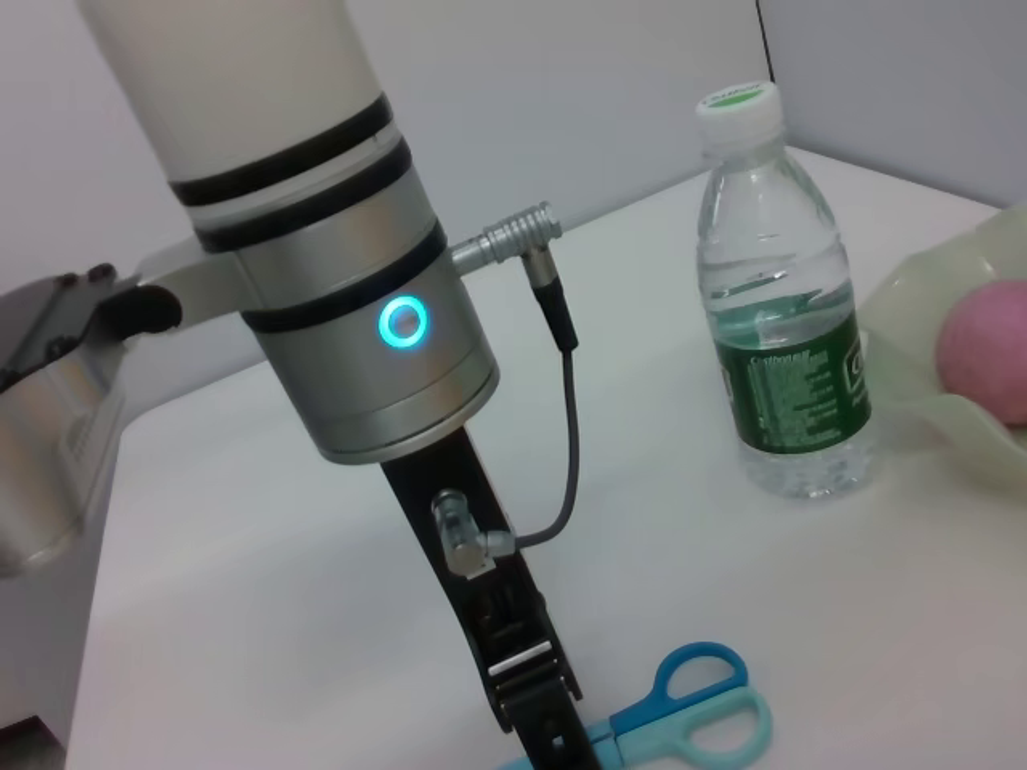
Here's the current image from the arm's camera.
**Should a rope on the bottle at <775, 287> be pulled rightwards to centre it in the frame?**
no

**Reading the picture as a north-up map, is the bottle at <775, 287> further south than the scissors?**
no

